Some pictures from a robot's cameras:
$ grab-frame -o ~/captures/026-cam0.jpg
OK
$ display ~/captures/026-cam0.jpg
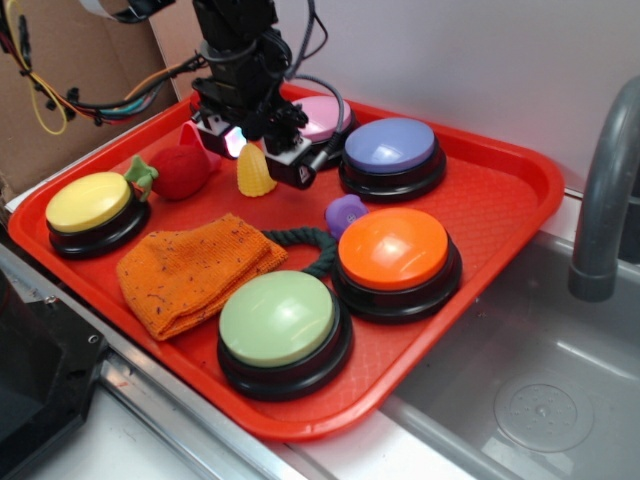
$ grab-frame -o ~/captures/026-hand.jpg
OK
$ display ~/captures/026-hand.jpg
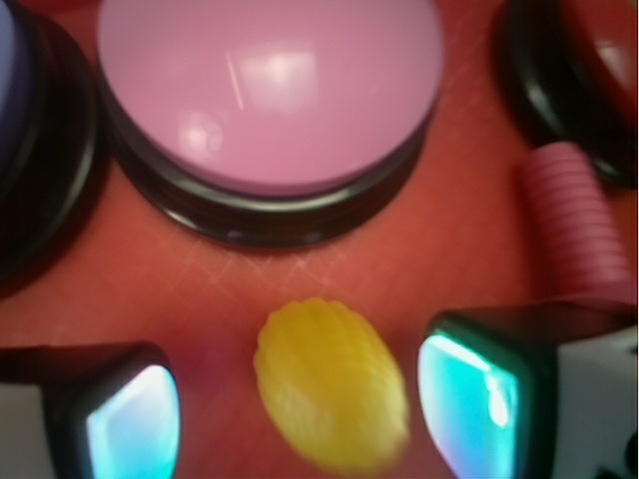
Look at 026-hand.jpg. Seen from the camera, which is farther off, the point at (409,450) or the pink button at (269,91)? The point at (409,450)
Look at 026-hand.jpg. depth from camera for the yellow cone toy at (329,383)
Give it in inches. About 2.2 inches
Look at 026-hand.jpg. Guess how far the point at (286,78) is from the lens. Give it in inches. About 2.4 inches
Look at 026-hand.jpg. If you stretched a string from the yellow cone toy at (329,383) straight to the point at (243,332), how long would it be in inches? About 1.4 inches
